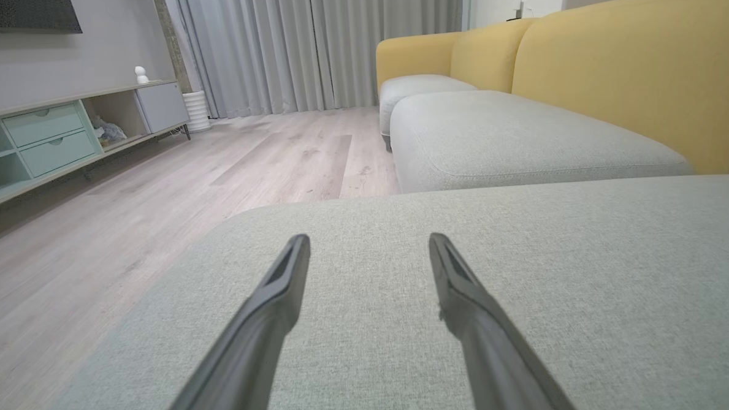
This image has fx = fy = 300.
Depth to pixel (x=270, y=148), please.
2220 millimeters
Is pixel (x=176, y=88) further away from the camera than pixel (x=286, y=402)? Reply YES or NO.
YES
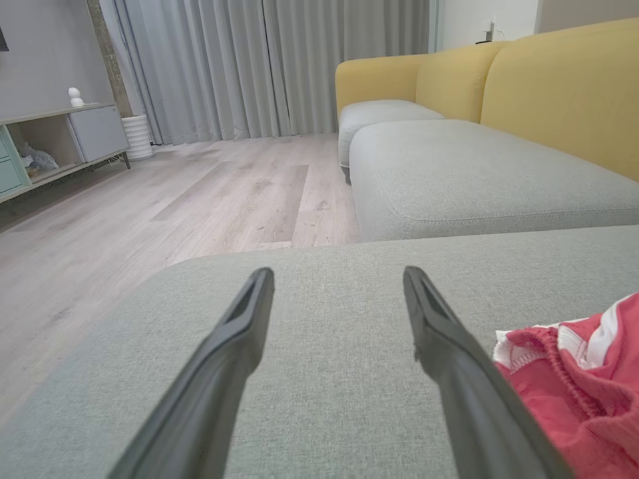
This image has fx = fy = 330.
Depth to pixel (x=570, y=291), please.
278 millimeters
Is pixel (x=50, y=143) further away from the camera than pixel (x=556, y=333)? Reply YES or NO.
YES
